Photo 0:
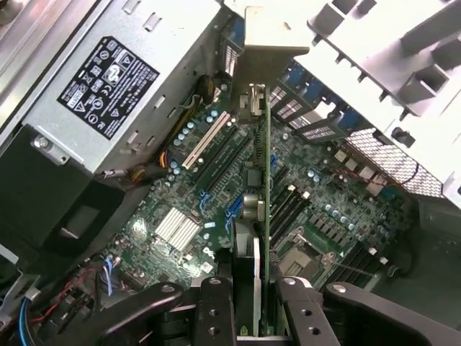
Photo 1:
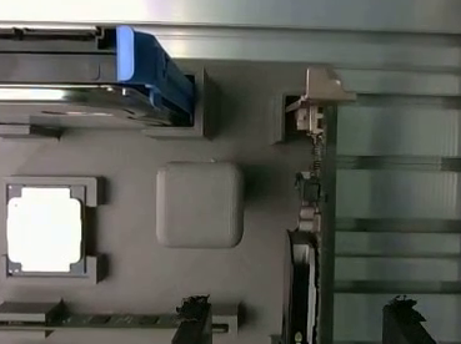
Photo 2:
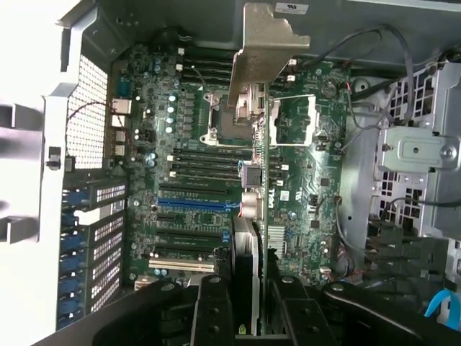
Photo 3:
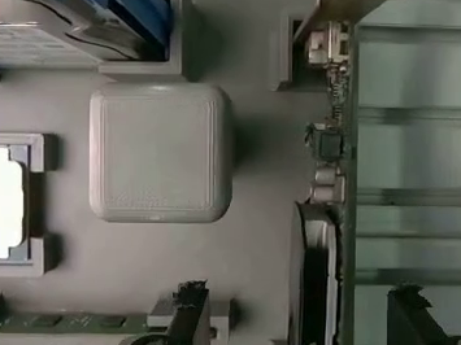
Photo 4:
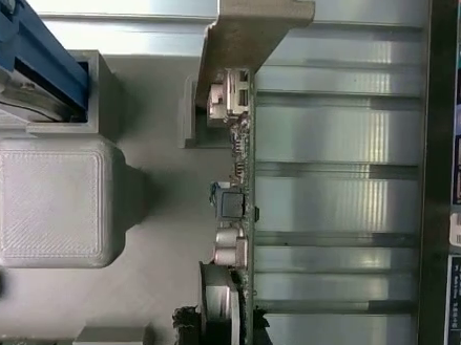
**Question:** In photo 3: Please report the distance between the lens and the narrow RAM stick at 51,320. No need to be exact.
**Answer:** Looks like 235 millimetres.

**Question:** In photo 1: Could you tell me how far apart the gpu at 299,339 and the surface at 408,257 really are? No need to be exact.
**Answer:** Around 113 millimetres.

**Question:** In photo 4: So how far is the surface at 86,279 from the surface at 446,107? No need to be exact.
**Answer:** ~216 millimetres

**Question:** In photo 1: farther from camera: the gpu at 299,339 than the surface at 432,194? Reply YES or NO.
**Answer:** NO

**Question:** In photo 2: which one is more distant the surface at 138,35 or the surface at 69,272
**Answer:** The surface at 138,35 is farther.

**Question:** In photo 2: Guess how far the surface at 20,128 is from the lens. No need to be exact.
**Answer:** Close to 359 millimetres.

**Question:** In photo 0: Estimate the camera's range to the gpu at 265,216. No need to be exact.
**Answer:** Estimated at 128 millimetres.

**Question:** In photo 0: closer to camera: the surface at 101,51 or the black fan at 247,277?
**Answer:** The black fan at 247,277 is nearer.

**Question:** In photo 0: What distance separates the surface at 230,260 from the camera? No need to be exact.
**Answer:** I'd say 131 millimetres.

